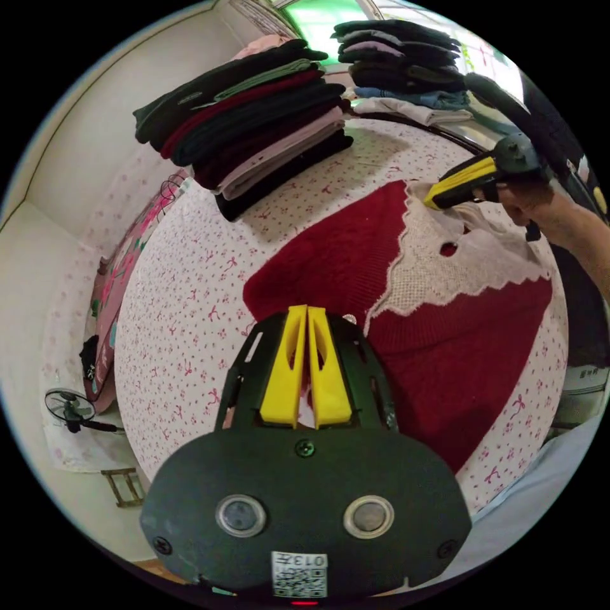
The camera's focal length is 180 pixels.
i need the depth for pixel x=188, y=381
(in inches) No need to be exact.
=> 11in
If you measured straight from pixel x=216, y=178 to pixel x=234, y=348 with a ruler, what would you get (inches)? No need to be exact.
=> 13in
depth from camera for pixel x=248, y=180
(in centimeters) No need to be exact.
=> 33cm
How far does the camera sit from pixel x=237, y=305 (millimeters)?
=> 284mm
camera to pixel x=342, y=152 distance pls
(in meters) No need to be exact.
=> 0.35m
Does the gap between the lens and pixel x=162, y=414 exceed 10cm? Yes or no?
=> yes
